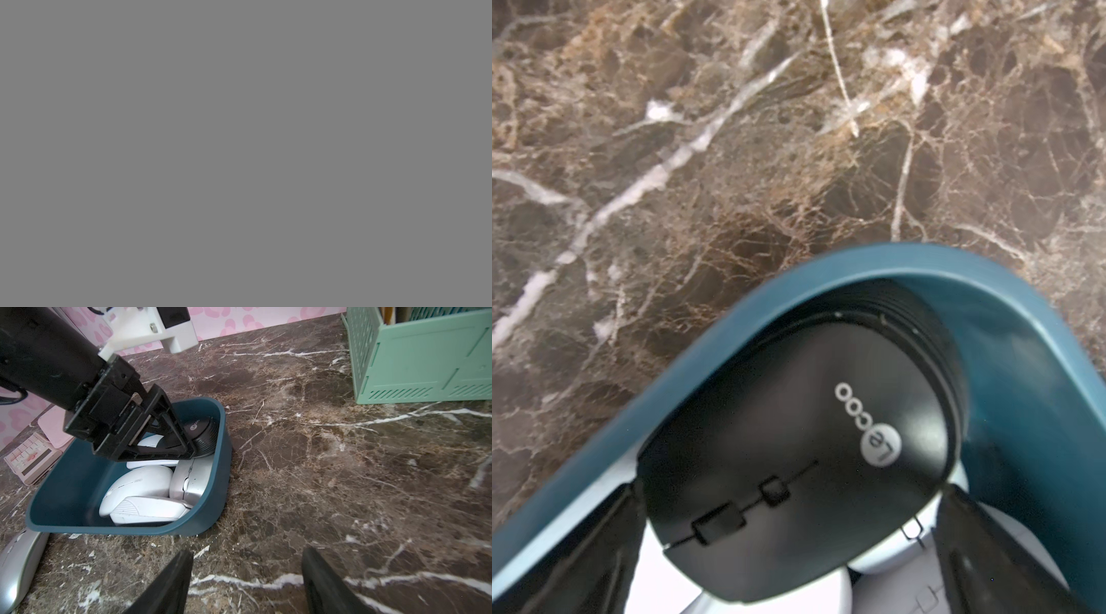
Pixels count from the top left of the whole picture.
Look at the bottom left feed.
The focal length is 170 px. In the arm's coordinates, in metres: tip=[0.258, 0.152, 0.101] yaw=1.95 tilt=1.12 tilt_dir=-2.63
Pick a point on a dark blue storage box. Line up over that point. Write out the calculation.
Dark blue storage box: pixel (128, 530)
Where the gripper would land: (269, 576)
Error right in the picture ≈ -0.113 m
Error up in the picture ≈ 0.028 m
Picture right, in the arm's axes = (cos(yaw), sin(yaw)) = (cos(1.95), sin(1.95)) = (-0.370, 0.929)
Picture up, in the arm's axes = (-sin(yaw), cos(yaw)) = (-0.929, -0.370)
Move = error right × picture right + error up × picture up = -0.113 × (-0.370, 0.929) + 0.028 × (-0.929, -0.370) = (0.016, -0.115) m
Target = tip + move = (0.258, 0.152) + (0.016, -0.115) = (0.274, 0.037) m
Length of the move = √(0.016² + (-0.115)²) = 0.116 m
Lined up before the move (within 0.02 m)? 0.116 ≥ 0.02, so no
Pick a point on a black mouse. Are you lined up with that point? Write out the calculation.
Black mouse: pixel (201, 425)
Where the gripper would land: (269, 576)
Error right in the picture ≈ -0.062 m
Error up in the picture ≈ 0.141 m
Picture right, in the arm's axes = (cos(yaw), sin(yaw)) = (cos(1.95), sin(1.95)) = (-0.370, 0.929)
Picture up, in the arm's axes = (-sin(yaw), cos(yaw)) = (-0.929, -0.370)
Move = error right × picture right + error up × picture up = -0.062 × (-0.370, 0.929) + 0.141 × (-0.929, -0.370) = (-0.108, -0.110) m
Target = tip + move = (0.258, 0.152) + (-0.108, -0.110) = (0.150, 0.042) m
Length of the move = √((-0.108)² + (-0.110)²) = 0.154 m
Lined up (within 0.02 m)? 0.154 ≥ 0.02, so no
